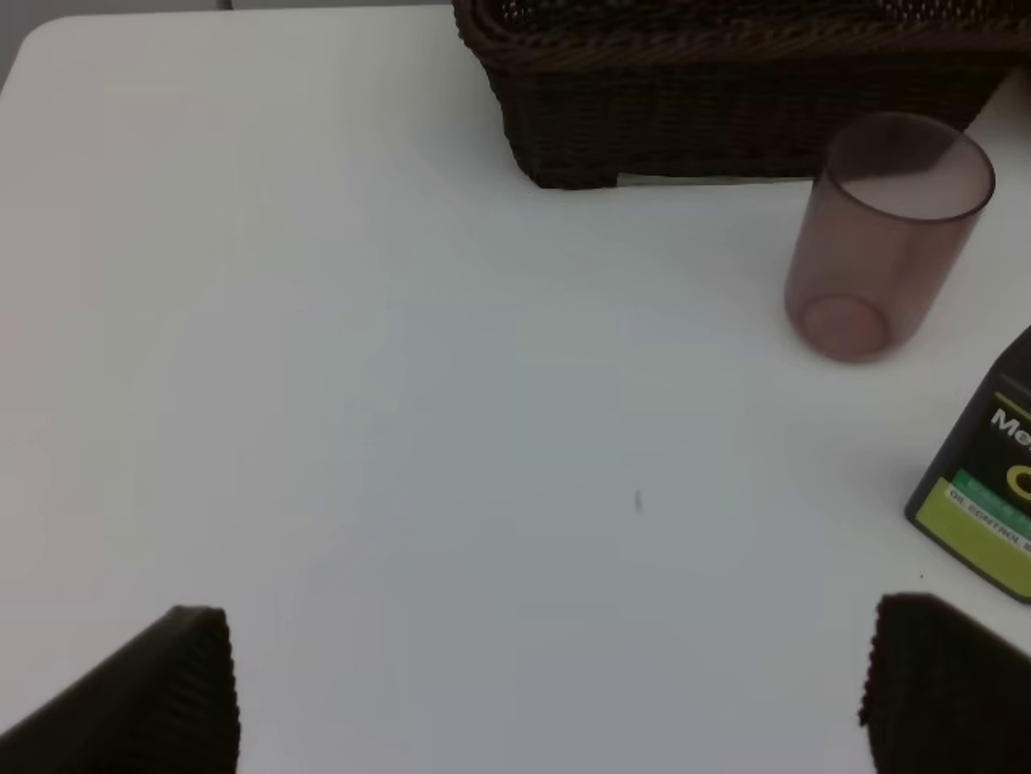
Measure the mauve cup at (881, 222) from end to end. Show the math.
Actual size ≈ 11.5 cm
Opposite edges: (813, 346), (938, 121)
Size in the image = √((938 - 813)² + (346 - 121)²) = 257 px
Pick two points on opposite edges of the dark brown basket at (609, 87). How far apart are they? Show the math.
Actual size ≈ 24.9 cm
Opposite edges: (496, 94), (989, 94)
Size in the image = 989 - 496 = 493 px
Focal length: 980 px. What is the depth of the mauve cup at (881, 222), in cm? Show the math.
Distance = focal length · actual size / size in the image = 980 · 11.5 / 257 = 43.9 cm
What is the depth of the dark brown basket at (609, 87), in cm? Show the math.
Distance = focal length · actual size / size in the image = 980 · 24.9 / 493 = 49.5 cm
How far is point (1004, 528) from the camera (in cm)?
37.7
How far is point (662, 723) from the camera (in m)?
0.365
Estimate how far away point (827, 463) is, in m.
0.441
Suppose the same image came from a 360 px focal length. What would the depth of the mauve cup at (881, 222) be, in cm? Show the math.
Distance = focal length · actual size / size in the image = 360 · 11.5 / 257 = 16.1 cm
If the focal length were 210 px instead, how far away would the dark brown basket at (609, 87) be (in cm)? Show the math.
Distance = focal length · actual size / size in the image = 210 · 24.9 / 493 = 10.6 cm
